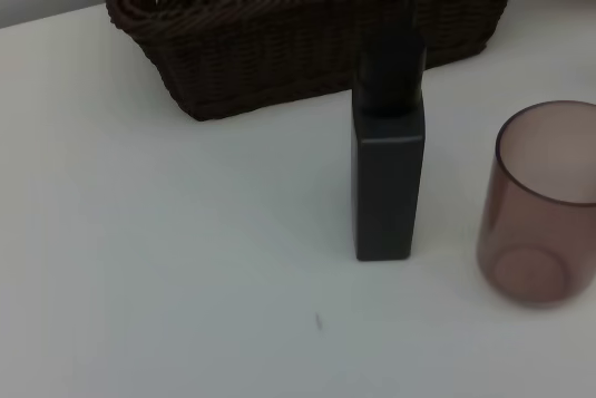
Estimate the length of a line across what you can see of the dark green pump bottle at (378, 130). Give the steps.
Physical size ≈ 3.5 cm
Opposite edges: (354, 130), (424, 130)
Apparent size = 424 - 354 = 70 px
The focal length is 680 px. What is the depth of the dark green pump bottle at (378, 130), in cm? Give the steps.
Depth = focal length × physical size / apparent size = 680 × 3.5 / 70 = 34.0 cm
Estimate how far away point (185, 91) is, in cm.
48.4
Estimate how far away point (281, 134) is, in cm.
50.0
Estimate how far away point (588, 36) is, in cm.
52.4
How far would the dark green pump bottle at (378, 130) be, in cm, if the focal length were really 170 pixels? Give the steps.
Depth = focal length × physical size / apparent size = 170 × 3.5 / 70 = 8.5 cm
